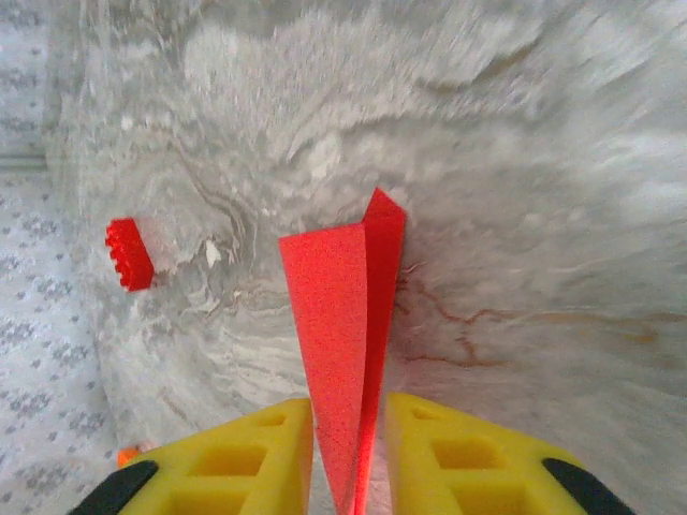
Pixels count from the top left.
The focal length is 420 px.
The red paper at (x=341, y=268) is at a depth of 164 mm.
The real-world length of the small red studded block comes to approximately 69 mm.
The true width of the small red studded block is 30 mm.
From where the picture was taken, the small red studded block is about 373 mm away.
